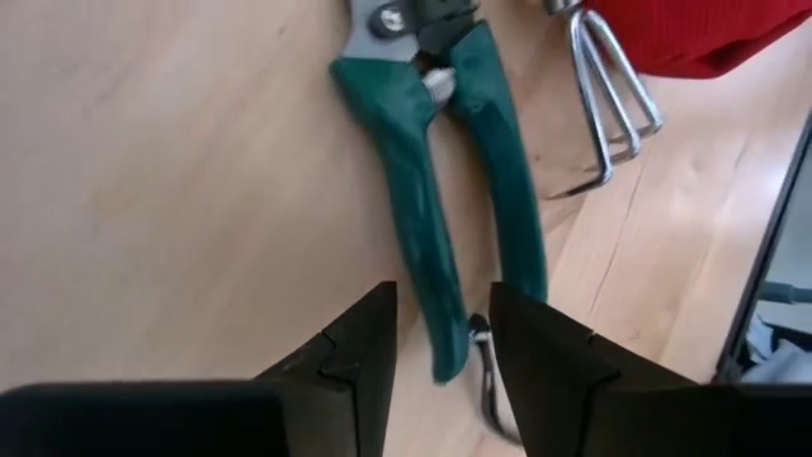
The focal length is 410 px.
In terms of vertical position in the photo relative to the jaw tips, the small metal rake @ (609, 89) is further up.
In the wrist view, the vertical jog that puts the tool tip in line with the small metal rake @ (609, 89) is 53 millimeters up.
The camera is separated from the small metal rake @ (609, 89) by 148 millimeters.
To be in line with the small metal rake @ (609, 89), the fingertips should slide 62 millimeters right.
